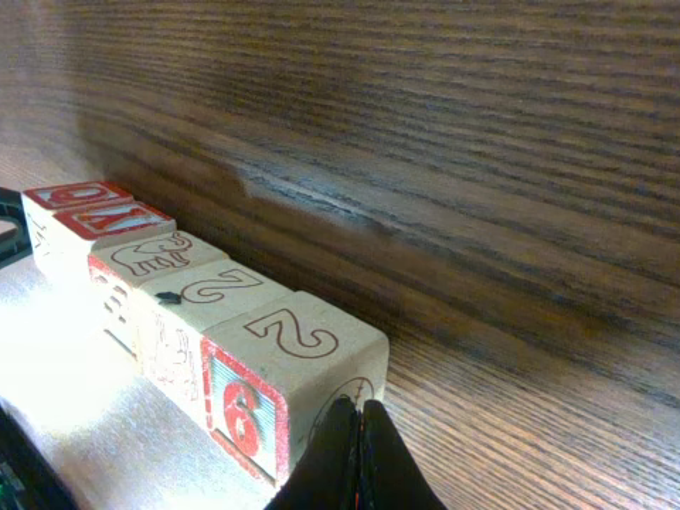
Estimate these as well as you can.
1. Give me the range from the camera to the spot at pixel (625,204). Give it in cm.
I'd say 7.3 centimetres.
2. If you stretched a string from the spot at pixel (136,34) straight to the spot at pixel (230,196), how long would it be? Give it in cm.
6.3 centimetres
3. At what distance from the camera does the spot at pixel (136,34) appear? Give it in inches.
5.9 inches.
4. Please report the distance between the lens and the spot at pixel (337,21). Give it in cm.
Somewhere near 9.9 centimetres.
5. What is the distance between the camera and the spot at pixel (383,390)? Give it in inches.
Depth: 4.3 inches.
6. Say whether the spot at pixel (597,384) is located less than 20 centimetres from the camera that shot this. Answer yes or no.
yes
